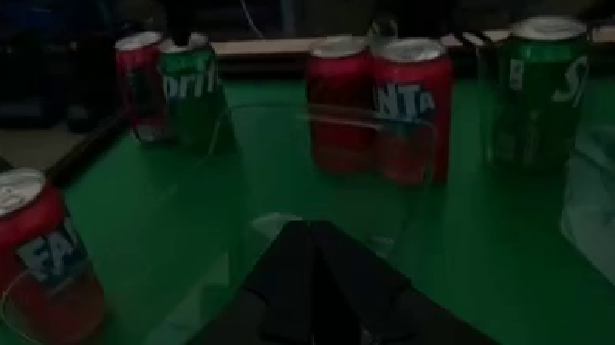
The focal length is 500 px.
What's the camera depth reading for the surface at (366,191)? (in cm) 48.0 centimeters
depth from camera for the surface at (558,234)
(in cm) 41.0 centimeters
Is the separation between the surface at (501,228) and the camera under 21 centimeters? No
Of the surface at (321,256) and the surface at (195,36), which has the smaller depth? The surface at (321,256)
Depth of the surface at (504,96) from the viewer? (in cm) 45.4 centimeters
